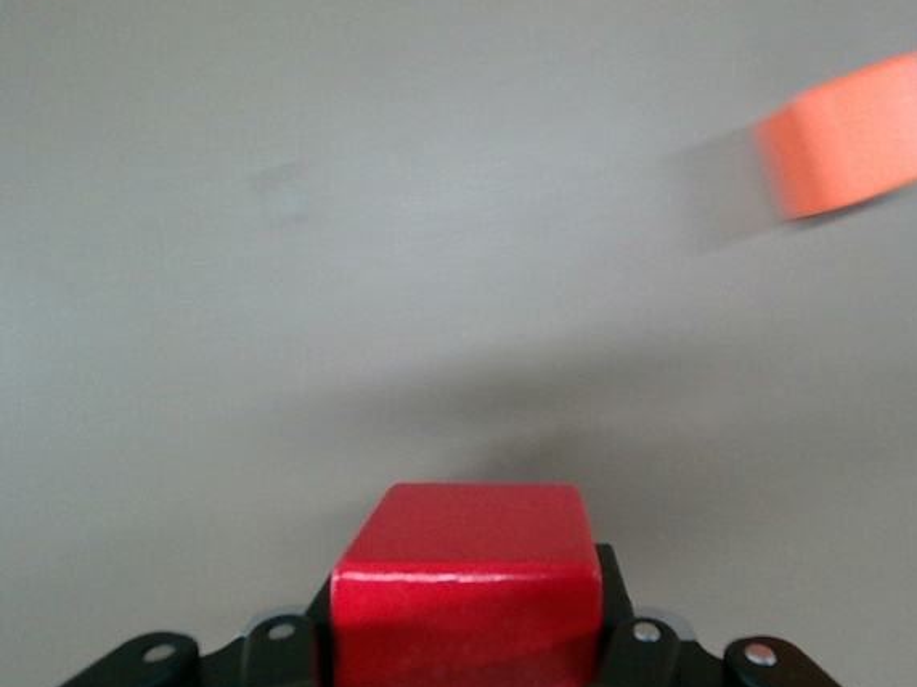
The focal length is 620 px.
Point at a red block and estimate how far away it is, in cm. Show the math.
Location: (469, 589)
Edge pixels: (331, 601), (601, 601)
Apparent size = 601 - 331 = 270 px
True size ≈ 5.2 cm
Depth = focal length × true size / apparent size = 620 × 5.2 / 270 = 11.9 cm
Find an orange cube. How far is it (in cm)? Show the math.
Location: (876, 129)
Edge pixels: (839, 79), (881, 195)
Apparent size = √((881 - 839)² + (195 - 79)²) = 123 px
True size ≈ 5.1 cm
Depth = focal length × true size / apparent size = 620 × 5.1 / 123 = 25.7 cm
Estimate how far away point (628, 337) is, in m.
0.30
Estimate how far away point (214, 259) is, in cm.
29.5
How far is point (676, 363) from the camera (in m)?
0.31
